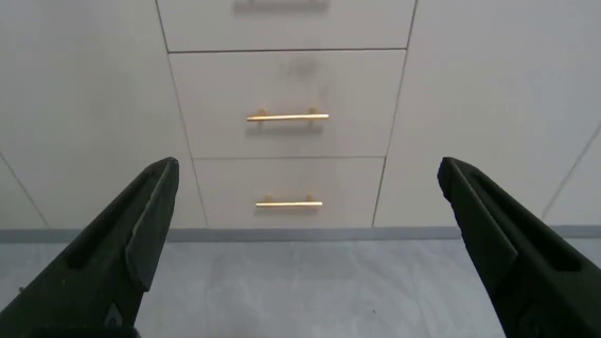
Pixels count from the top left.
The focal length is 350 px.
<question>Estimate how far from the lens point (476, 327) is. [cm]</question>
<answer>78.7 cm.</answer>
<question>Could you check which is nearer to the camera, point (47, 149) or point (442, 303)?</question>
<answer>Point (47, 149).</answer>
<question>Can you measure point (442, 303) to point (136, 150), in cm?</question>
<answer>76.7 cm.</answer>
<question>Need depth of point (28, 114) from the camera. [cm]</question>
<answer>63.9 cm.</answer>
